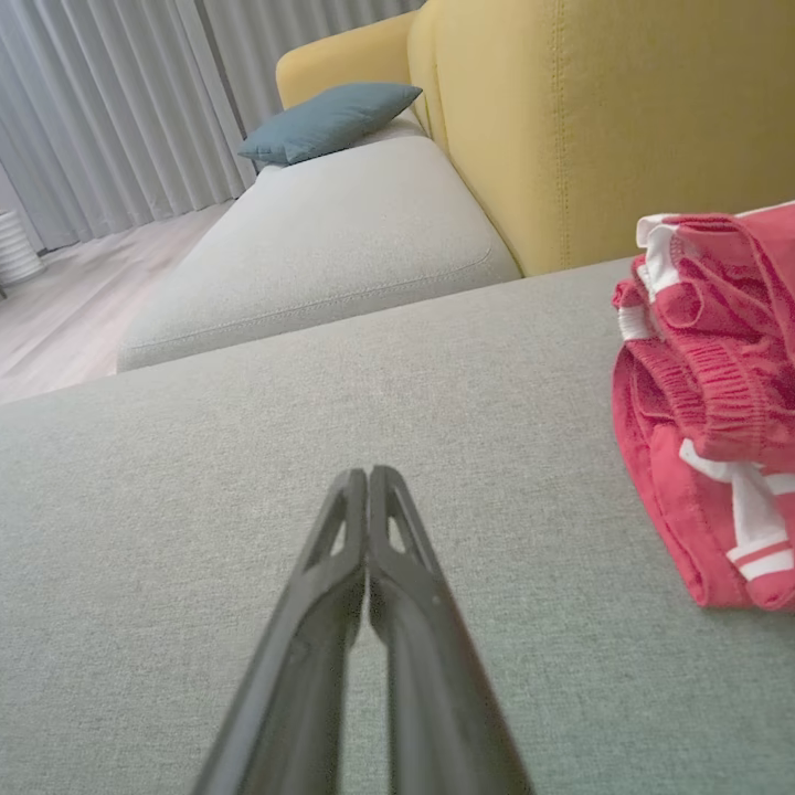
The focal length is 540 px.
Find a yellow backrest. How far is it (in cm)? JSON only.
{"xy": [618, 108], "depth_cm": 49.5}
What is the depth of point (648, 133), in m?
0.50
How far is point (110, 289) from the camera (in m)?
2.44
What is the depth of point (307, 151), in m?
1.57
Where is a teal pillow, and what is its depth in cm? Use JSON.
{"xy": [353, 108], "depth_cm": 159.9}
